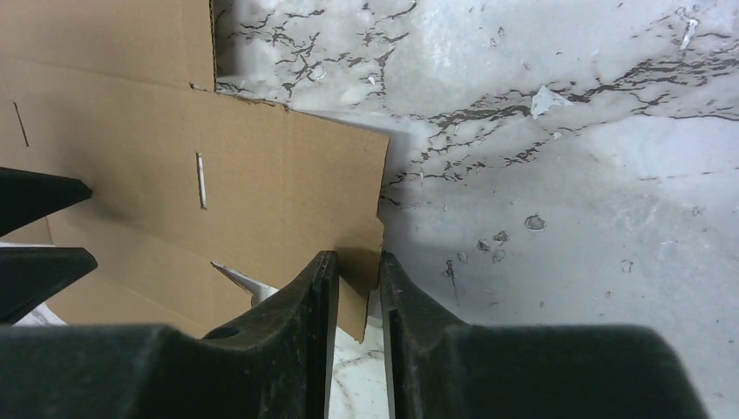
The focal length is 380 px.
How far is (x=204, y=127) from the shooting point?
6.87 inches

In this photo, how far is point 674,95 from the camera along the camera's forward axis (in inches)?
3.74

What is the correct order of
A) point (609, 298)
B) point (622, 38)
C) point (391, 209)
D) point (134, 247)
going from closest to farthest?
1. point (622, 38)
2. point (609, 298)
3. point (391, 209)
4. point (134, 247)

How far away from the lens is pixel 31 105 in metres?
0.24

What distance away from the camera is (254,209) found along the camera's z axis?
0.18 m

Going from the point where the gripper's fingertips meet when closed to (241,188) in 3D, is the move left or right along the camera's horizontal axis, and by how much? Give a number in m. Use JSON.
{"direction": "left", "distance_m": 0.055}

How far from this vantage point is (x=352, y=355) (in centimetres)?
18.0

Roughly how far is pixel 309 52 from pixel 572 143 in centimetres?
9.4

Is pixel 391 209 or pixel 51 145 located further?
pixel 51 145

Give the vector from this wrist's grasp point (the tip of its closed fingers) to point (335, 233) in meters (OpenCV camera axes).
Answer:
(-0.010, -0.010, 0.008)

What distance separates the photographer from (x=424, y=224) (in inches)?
5.49

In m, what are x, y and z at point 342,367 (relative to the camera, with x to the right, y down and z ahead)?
(-0.014, 0.077, 0.186)

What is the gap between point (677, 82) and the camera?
0.09 m

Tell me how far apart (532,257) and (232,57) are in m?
0.14

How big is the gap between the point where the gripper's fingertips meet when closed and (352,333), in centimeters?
4.1

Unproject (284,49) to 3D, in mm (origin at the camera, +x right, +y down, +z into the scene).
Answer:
(-33, -62, 143)

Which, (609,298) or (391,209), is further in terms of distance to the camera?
(391,209)

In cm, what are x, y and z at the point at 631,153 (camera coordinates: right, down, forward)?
(7.1, -1.6, 10.3)

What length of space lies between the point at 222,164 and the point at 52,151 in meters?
0.16

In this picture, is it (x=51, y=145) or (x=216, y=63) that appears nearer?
(x=216, y=63)

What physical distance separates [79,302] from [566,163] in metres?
0.37

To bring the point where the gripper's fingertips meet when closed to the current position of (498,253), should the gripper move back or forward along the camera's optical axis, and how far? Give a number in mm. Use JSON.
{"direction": "back", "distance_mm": 19}

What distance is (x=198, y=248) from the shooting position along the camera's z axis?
0.21 m

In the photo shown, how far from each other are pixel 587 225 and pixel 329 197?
92 millimetres

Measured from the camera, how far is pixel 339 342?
18.1 cm

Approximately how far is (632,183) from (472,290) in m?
0.06

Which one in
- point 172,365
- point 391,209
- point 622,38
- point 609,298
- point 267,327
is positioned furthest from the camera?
point 391,209
